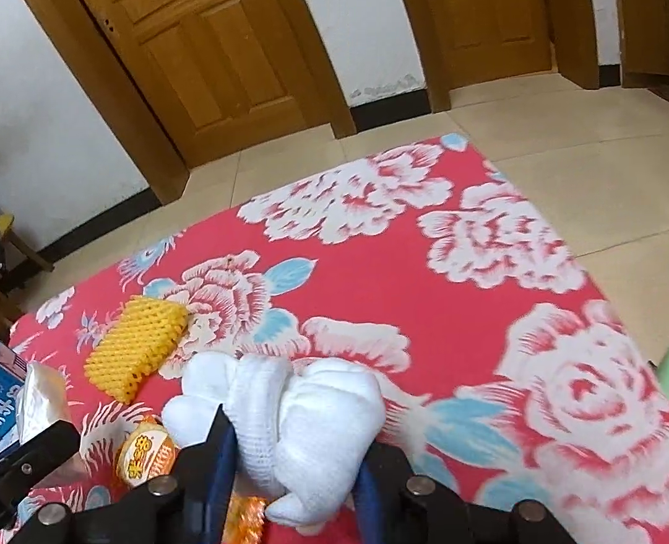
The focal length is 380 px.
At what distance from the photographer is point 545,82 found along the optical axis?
5.188 feet

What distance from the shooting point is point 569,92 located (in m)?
1.462

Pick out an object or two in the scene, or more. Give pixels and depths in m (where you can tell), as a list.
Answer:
- orange snack wrapper (145,452): 0.166 m
- bunched white foam net (306,421)

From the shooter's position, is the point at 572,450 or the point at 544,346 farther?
the point at 544,346

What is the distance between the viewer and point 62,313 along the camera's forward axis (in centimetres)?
34.2

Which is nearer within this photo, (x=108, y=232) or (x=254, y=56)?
(x=254, y=56)

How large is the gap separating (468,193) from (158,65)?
70.54 inches

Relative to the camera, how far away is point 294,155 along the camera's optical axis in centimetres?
163.5

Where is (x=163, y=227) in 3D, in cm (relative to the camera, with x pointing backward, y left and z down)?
(-159.6, 76.6, -22.0)

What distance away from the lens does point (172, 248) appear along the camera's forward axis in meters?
0.340

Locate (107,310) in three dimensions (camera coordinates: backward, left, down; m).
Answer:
(-0.309, 0.212, 0.031)

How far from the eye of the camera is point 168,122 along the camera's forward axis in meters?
1.710

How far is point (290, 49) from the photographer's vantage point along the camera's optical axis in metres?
1.477

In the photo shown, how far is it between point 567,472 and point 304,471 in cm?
12.2

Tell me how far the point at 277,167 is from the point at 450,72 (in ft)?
3.275

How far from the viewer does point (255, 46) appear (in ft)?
4.846

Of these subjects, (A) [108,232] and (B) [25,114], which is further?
(A) [108,232]

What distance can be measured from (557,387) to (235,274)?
0.753ft
